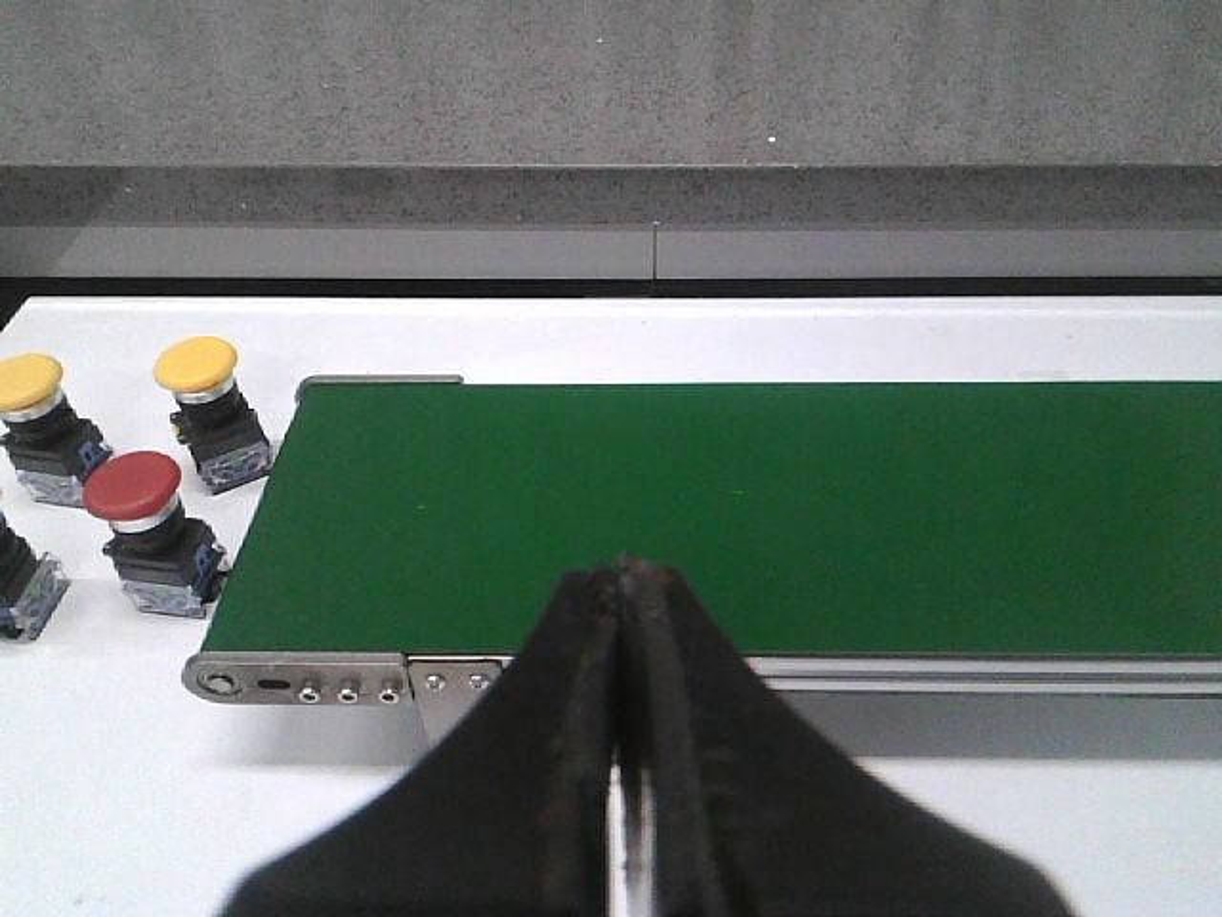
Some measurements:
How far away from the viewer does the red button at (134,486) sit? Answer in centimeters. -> 39.1 centimeters.
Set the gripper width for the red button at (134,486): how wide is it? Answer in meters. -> 0.037 meters.
